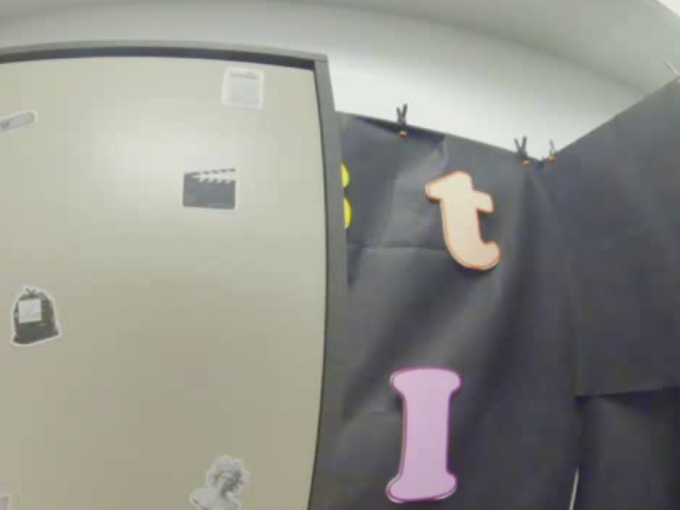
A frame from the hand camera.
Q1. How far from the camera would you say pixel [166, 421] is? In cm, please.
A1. ~29.5 centimeters

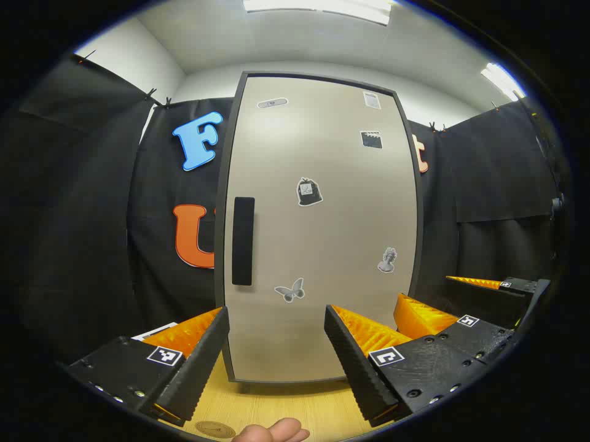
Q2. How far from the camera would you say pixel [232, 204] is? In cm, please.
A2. ~30.1 centimeters

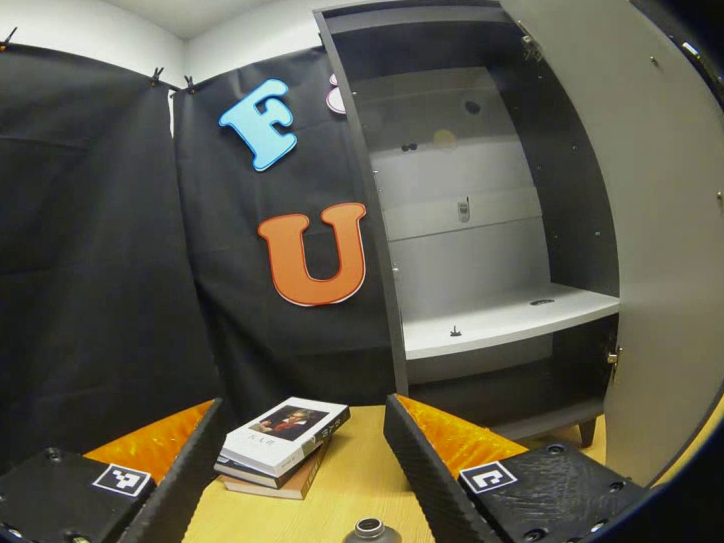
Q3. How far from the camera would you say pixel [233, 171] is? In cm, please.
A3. ~86.8 centimeters

